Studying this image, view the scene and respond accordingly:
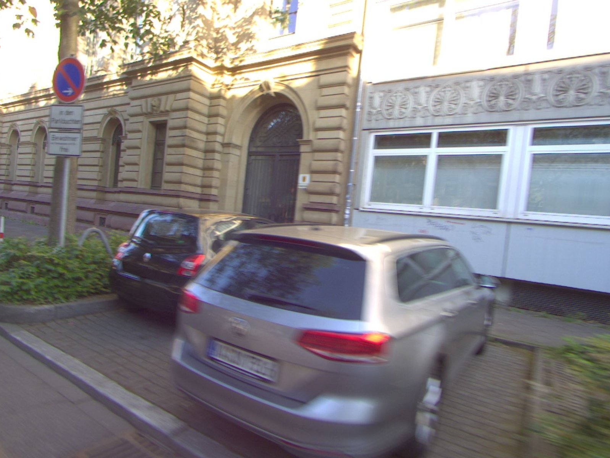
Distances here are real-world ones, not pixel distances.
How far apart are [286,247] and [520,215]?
674 centimetres

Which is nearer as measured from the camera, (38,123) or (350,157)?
(350,157)

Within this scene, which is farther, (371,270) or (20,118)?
(20,118)

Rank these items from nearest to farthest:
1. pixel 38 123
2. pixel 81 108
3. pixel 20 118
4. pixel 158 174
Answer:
pixel 81 108 → pixel 158 174 → pixel 38 123 → pixel 20 118

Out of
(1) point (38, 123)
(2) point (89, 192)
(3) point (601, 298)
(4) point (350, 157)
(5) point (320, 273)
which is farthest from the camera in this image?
(1) point (38, 123)

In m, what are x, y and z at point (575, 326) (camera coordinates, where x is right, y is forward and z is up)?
(4.80, 6.60, -1.66)

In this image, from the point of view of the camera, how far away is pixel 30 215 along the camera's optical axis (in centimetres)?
1770

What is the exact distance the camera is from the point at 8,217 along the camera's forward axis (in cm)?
1879

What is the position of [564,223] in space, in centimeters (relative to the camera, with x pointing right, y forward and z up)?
(493, 713, 10)

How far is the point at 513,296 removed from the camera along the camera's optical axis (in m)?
7.68

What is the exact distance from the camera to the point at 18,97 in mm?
18538

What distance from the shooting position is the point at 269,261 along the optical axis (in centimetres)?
238

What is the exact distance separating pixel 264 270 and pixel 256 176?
11.6 m

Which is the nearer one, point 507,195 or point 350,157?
point 507,195

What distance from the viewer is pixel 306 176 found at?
33.3 ft

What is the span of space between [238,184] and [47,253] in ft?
24.4

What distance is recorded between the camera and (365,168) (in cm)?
950

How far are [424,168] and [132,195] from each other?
9441mm

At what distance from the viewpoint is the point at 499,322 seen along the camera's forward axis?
6.37 meters

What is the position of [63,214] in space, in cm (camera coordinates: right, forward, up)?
(-332, 519, 19)

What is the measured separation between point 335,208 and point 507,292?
167 inches

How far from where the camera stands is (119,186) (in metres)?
13.9

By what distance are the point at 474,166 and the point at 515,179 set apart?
936mm
